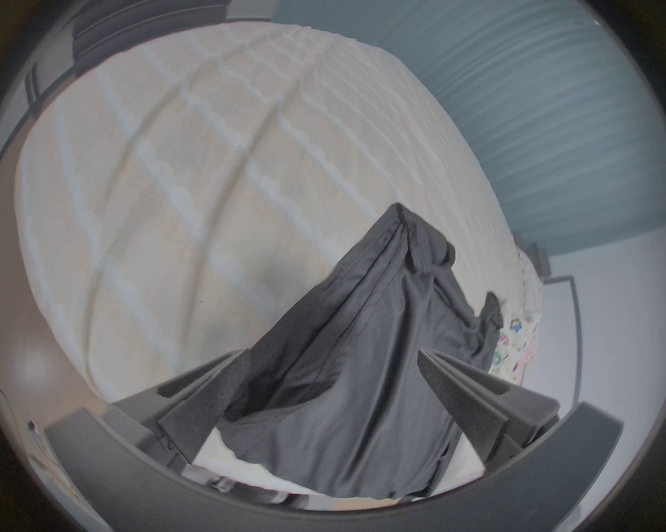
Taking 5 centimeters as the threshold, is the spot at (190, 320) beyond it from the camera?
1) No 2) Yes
2
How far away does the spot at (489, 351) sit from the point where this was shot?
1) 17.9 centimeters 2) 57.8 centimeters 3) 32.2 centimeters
3
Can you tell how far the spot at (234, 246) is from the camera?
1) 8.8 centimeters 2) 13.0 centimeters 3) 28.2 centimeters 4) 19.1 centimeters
2
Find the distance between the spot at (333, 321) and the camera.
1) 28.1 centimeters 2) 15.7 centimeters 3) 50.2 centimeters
2
